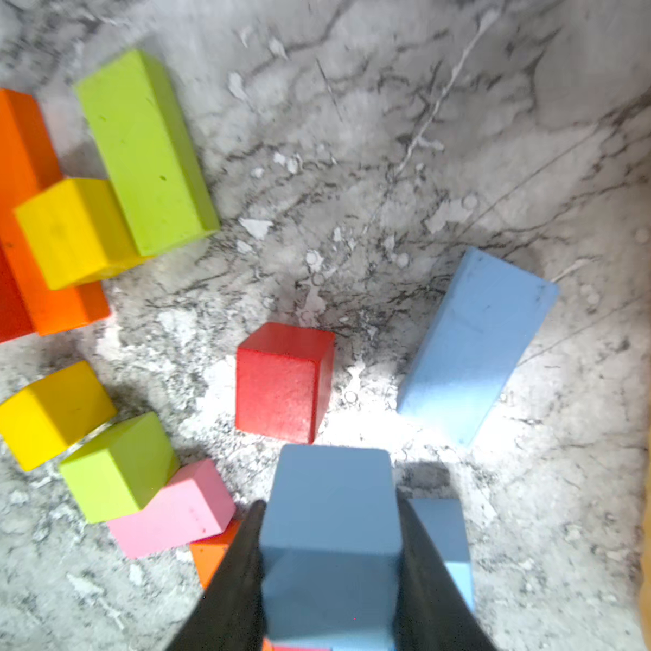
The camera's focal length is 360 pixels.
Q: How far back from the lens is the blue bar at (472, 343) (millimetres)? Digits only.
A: 122
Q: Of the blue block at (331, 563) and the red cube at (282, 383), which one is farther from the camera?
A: red cube
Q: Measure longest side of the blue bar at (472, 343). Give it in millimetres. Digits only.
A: 57
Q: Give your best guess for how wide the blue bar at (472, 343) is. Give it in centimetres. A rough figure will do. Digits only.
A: 3
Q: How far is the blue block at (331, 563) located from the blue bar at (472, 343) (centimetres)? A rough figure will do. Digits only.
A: 8
